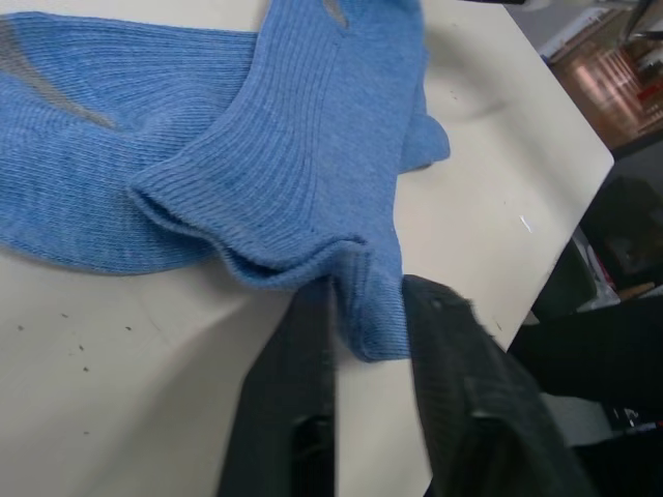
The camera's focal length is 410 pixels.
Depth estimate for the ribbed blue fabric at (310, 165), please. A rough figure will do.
13 centimetres.
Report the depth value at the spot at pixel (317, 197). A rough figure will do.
13 centimetres.
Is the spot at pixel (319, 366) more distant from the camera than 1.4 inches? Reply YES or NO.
YES.
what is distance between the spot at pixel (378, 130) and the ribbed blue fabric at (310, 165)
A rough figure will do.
5 centimetres.
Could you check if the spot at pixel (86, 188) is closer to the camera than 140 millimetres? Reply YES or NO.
YES.
